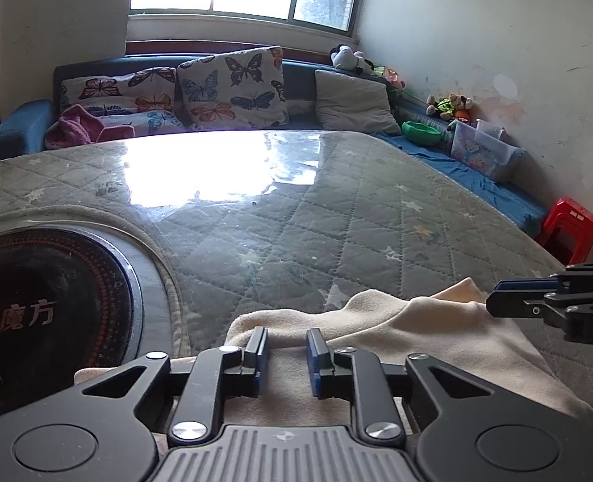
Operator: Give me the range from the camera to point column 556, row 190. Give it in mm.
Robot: 1548 millimeters
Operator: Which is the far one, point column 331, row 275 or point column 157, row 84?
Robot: point column 157, row 84
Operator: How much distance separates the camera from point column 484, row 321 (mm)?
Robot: 202 millimeters
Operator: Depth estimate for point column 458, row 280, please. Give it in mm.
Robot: 279 millimeters
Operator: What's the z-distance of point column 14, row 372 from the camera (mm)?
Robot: 130 millimeters
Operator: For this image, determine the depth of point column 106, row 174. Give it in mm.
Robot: 335 millimeters
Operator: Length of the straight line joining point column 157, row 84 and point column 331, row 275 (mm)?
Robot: 1613 millimeters
